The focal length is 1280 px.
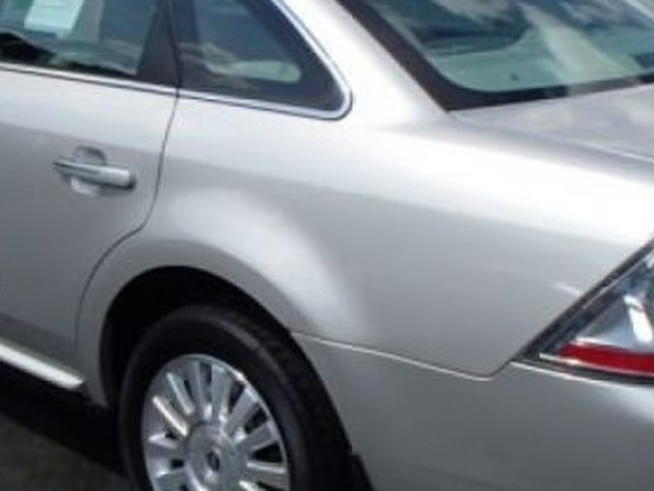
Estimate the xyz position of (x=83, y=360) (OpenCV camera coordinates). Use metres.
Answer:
(-0.60, 0.28, 3.21)

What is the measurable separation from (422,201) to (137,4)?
1102 mm

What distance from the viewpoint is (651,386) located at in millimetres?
2206

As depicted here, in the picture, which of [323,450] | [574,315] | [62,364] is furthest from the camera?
[62,364]

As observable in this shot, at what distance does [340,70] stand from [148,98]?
1.76 feet

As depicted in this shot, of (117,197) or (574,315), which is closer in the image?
(574,315)

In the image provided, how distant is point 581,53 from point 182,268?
3.55 ft

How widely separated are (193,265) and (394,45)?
0.64 metres

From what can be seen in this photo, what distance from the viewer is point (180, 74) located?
9.80ft

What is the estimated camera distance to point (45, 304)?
3250 millimetres

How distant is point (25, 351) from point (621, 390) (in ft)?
5.81

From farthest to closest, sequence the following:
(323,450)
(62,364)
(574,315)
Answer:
(62,364)
(323,450)
(574,315)

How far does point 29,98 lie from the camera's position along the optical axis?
3.26m

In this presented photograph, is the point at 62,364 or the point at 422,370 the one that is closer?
the point at 422,370

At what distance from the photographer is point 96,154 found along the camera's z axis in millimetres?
3028

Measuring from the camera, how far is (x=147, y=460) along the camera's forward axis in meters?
3.09

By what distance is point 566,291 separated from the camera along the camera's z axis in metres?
2.25

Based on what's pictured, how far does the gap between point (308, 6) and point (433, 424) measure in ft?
3.22

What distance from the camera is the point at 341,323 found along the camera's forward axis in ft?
8.29

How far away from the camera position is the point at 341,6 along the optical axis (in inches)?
111

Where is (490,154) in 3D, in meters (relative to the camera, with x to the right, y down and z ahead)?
(0.31, -0.17, 2.42)

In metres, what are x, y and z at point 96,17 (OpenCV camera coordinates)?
(-0.58, -0.58, 3.25)

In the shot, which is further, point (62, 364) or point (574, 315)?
point (62, 364)
